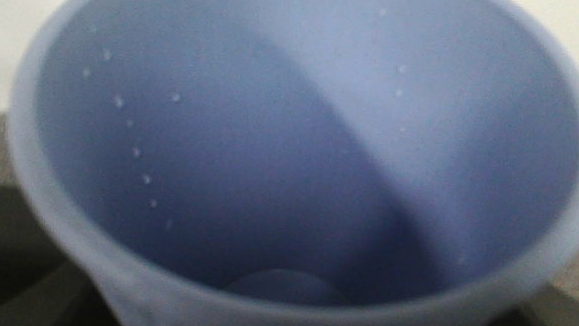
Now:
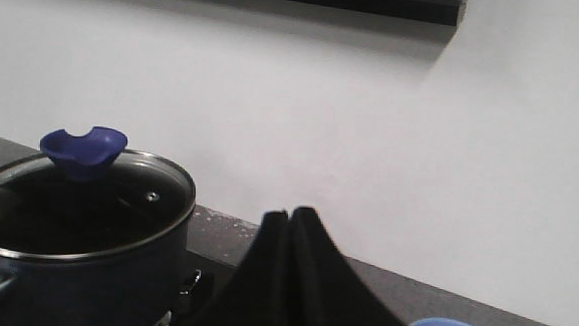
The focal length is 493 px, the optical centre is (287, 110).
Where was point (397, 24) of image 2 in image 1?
out of view
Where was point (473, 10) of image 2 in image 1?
out of view
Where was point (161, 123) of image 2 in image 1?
out of view
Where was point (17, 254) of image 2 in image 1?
out of view
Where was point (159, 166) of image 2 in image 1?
out of view
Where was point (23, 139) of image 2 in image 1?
out of view
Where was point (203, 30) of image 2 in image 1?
out of view
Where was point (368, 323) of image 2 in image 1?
on the gripper
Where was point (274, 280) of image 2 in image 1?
on the gripper
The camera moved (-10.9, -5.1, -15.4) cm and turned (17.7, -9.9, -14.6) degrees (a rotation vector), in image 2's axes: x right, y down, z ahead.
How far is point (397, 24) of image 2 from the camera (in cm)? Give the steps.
Same point in image 1: out of view, so can't triangulate
Estimated depth ≈ 50.9 cm
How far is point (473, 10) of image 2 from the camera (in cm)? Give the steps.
Same point in image 1: out of view, so can't triangulate
Estimated depth ≈ 47.4 cm
